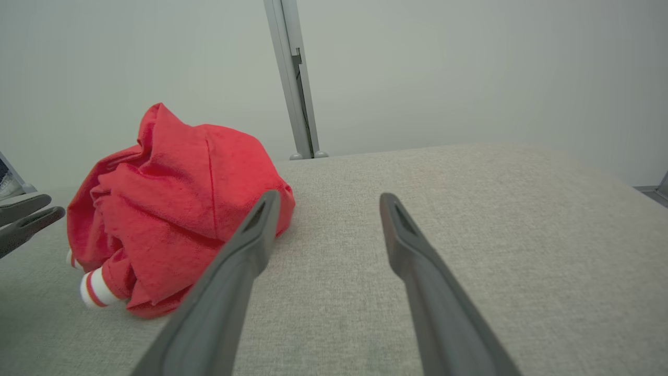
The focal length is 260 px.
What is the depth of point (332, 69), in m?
0.58
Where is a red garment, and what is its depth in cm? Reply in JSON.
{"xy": [168, 195], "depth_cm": 17.4}
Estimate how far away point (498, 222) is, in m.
0.23
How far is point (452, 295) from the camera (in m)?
0.06
